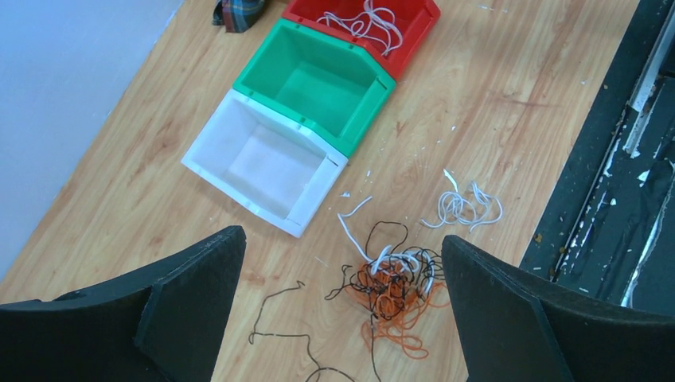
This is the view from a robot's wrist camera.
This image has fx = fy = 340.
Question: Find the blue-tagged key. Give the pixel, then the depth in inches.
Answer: I'd need a view that shows the blue-tagged key, and this one doesn't.

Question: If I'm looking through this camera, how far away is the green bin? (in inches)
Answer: about 19.0 inches

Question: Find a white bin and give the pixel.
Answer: <206, 163>

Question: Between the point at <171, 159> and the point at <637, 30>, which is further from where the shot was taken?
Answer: the point at <171, 159>

